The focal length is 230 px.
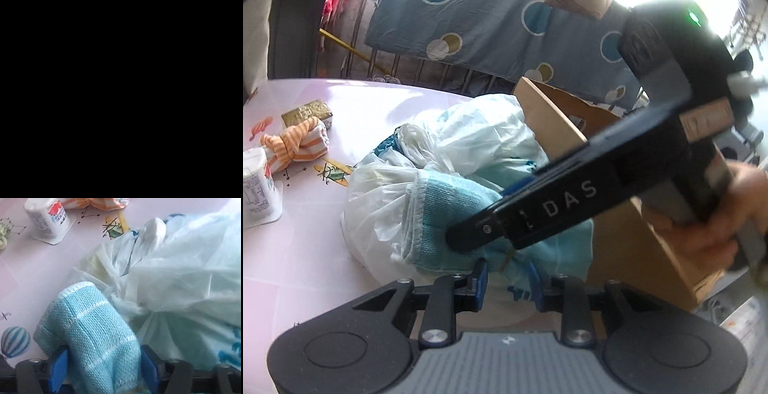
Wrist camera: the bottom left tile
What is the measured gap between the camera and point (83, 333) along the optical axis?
118 mm

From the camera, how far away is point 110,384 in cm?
11.8

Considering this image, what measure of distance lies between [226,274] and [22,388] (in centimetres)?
13.6

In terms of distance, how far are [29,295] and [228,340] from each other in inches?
10.04

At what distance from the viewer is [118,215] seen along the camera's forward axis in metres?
0.326

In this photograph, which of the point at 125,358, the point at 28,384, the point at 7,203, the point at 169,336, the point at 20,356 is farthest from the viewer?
the point at 7,203

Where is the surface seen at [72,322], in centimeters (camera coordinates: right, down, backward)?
(-2.5, 1.4, -11.9)

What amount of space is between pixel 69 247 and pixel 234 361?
26.3 centimetres

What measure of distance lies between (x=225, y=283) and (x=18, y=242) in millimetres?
316

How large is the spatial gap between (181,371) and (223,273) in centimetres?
8.3

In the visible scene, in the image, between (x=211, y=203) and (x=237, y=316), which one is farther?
(x=211, y=203)

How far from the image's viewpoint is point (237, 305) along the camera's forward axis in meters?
0.137

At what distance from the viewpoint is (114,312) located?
130mm

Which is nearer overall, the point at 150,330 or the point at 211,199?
the point at 150,330

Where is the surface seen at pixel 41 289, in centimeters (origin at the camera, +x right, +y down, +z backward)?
(-10.7, -0.9, -29.8)

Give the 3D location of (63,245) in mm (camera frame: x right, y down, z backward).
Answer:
(-83, -74, -321)

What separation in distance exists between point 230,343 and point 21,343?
0.785 feet

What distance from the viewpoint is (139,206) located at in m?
0.330

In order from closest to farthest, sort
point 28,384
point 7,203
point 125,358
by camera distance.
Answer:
point 28,384 → point 125,358 → point 7,203

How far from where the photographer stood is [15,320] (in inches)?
11.15

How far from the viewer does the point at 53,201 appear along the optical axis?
295mm

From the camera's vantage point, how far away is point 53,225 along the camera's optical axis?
30.9 centimetres

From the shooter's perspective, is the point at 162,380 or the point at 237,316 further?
the point at 237,316
